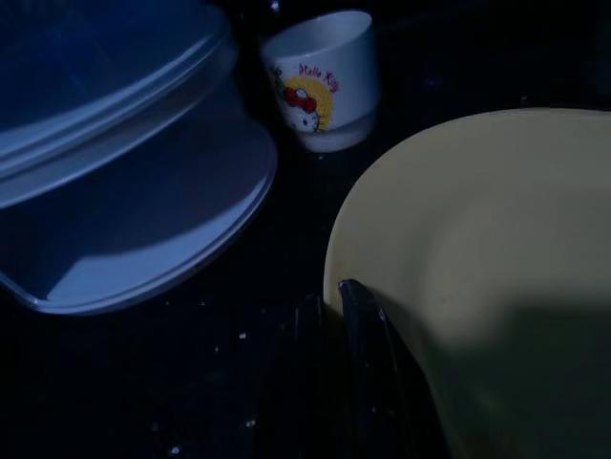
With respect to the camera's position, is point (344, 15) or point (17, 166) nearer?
point (17, 166)

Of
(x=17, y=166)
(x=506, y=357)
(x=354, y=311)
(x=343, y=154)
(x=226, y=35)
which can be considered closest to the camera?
(x=354, y=311)

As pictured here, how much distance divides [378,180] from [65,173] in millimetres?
148

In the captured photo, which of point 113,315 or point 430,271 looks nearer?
point 430,271

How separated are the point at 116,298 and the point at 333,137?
0.621 ft

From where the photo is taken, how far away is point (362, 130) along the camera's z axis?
0.300 m

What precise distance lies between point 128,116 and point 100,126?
0.044ft

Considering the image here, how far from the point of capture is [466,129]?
0.143 meters

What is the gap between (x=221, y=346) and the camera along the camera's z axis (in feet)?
0.682

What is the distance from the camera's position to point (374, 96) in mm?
290

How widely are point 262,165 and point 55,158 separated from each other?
140 millimetres

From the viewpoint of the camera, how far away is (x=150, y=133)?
19.2cm

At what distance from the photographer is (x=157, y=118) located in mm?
194

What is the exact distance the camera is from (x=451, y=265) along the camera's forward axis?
0.126 metres

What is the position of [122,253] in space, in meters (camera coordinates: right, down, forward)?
(-0.127, 0.016, 0.260)

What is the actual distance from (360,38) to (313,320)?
233 mm

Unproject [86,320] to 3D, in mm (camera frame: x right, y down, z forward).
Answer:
(-145, 59, 249)

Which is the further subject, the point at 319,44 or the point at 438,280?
the point at 319,44

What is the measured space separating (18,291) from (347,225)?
0.793 ft

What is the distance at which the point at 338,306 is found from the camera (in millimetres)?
93

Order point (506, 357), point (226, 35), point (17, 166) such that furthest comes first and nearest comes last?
1. point (226, 35)
2. point (17, 166)
3. point (506, 357)

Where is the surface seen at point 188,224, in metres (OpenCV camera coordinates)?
(-0.083, -0.004, 0.263)

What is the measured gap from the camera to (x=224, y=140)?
0.311 meters
